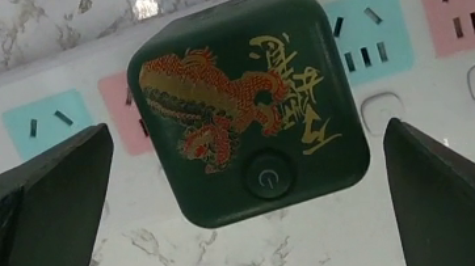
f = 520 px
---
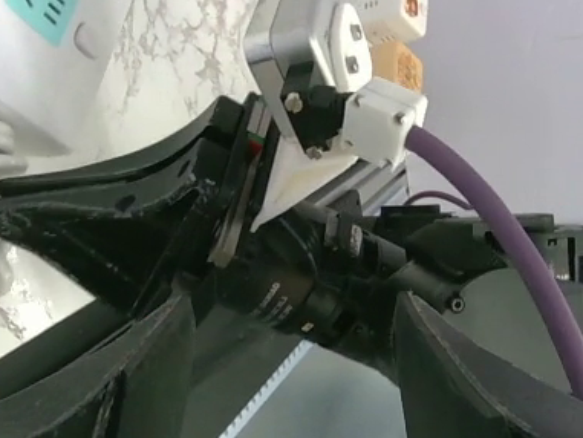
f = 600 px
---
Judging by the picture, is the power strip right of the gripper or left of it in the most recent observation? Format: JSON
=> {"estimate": "left"}
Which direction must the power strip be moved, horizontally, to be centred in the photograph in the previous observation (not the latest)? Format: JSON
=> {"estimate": "left"}
